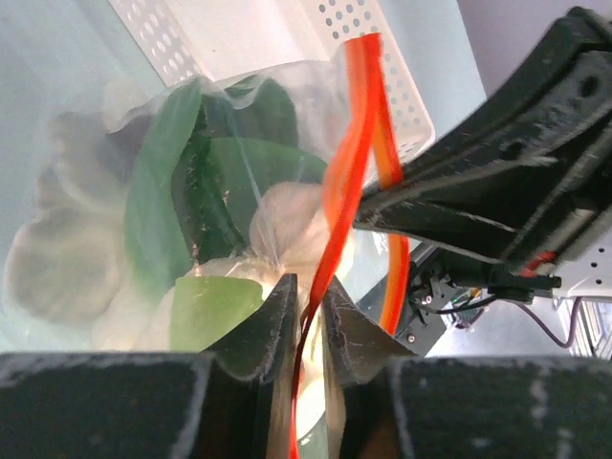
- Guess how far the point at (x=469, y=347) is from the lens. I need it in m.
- About 0.607 meters from the camera.
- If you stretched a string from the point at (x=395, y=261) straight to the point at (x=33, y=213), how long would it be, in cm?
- ~25.9 centimeters
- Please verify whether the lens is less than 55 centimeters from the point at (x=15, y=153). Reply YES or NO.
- YES
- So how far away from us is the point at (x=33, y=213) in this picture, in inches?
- 11.7 inches or so.
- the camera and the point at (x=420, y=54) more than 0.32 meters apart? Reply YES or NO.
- YES
